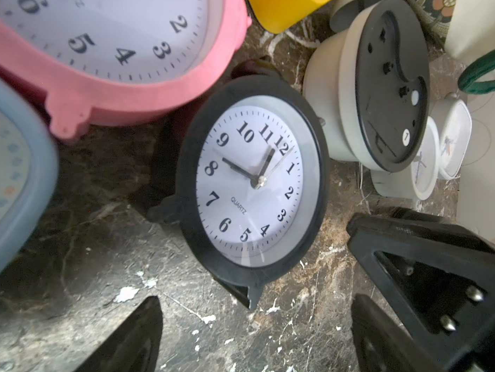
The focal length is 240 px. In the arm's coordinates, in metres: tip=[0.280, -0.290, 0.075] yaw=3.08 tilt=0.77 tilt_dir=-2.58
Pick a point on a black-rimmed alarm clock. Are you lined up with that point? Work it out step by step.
Black-rimmed alarm clock: at (258, 180)
Going straight down, the gripper lands at: (227, 286)
Offset right in the picture ≈ 0.027 m
Offset up in the picture ≈ 0.045 m
Picture right, in the arm's axes = (cos(yaw), sin(yaw)) = (cos(3.08), sin(3.08)) = (-0.998, 0.062)
Picture up, in the arm's axes = (-sin(yaw), cos(yaw)) = (-0.062, -0.998)
Move = offset right · picture right + offset up · picture up = 0.027 · (-0.998, 0.062) + 0.045 · (-0.062, -0.998) = (-0.030, -0.043) m
Goal = tip + move = (0.280, -0.290) + (-0.030, -0.043) = (0.250, -0.333) m
Length of the move = √((-0.030)² + (-0.043)²) = 0.052 m
Lined up (within 0.02 m)? 0.052 ≥ 0.02, so no
